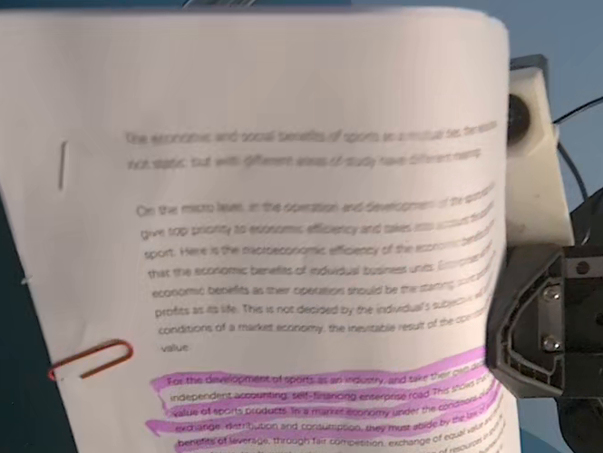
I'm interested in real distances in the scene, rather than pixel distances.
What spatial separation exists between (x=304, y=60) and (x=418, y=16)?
3.4cm

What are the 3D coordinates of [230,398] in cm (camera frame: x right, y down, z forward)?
(-2.5, 6.0, 21.8)

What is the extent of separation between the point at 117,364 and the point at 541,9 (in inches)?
23.62

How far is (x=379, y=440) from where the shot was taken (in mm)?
211

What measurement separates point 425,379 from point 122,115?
123 mm

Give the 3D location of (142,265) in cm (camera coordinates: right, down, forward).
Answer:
(-5.2, 1.4, 20.8)

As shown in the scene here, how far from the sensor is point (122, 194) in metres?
0.202

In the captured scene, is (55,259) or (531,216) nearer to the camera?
(55,259)

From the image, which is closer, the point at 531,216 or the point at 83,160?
the point at 83,160

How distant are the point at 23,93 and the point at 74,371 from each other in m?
0.087

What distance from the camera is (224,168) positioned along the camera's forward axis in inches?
7.75

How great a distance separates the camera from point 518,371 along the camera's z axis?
233mm

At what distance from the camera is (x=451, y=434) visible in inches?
8.17

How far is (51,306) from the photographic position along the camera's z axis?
214 mm

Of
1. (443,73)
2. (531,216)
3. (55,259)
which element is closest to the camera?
(443,73)

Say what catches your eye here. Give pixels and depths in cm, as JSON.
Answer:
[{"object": "red paperclip", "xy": [92, 361], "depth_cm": 21.9}]

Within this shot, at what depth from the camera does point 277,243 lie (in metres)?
0.202

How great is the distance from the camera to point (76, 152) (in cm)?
19.8
